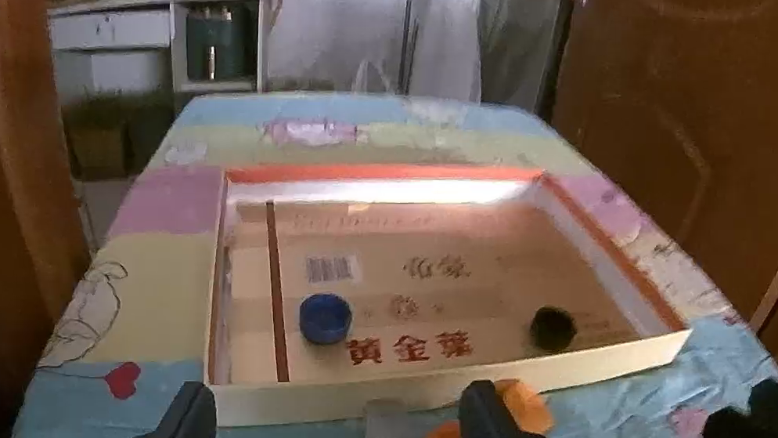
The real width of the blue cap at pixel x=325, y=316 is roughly 1.2 inches.
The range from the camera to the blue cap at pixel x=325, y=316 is 10.8 inches.
